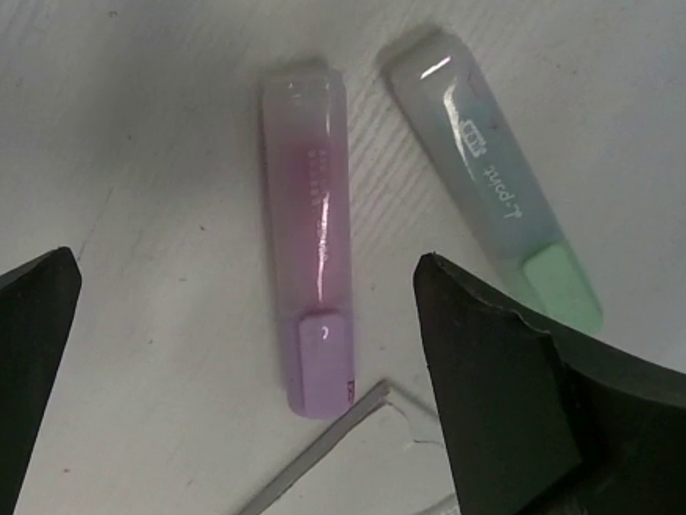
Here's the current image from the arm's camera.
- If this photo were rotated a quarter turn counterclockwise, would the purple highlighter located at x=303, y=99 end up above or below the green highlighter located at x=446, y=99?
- Below
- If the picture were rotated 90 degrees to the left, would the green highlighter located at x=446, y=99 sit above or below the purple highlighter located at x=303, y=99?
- Above
